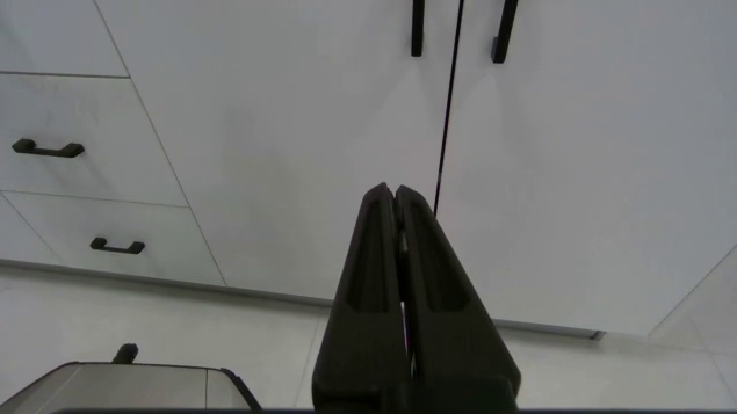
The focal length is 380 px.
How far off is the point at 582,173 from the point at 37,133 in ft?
2.39

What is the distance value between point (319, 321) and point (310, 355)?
0.230 ft

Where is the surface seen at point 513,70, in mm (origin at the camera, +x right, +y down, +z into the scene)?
(139, -131, 362)

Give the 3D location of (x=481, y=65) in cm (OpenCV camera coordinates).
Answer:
(10.9, -13.6, 36.5)

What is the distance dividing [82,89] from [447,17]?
0.45 m

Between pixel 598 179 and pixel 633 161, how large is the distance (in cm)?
3.7

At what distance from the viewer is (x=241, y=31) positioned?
0.39 metres

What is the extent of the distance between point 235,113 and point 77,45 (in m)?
0.19

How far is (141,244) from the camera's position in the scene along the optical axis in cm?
68.1

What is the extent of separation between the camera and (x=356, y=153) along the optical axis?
1.516 feet

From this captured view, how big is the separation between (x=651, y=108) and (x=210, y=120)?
0.48m

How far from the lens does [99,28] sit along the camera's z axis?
16.31 inches

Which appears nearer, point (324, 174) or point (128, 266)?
point (324, 174)

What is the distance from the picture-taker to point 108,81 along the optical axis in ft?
1.51

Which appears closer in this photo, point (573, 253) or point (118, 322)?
point (573, 253)

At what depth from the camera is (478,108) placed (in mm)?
395

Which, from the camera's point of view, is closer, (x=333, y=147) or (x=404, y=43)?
(x=404, y=43)

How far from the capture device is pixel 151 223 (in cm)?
63.8

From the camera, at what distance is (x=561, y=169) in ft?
1.40

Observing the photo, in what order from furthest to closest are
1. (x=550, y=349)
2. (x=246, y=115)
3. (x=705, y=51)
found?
(x=550, y=349), (x=246, y=115), (x=705, y=51)

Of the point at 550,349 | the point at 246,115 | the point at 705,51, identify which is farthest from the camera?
the point at 550,349

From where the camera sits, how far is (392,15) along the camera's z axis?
0.35 m

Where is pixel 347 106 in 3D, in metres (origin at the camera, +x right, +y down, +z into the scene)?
(-0.023, -0.111, 0.420)
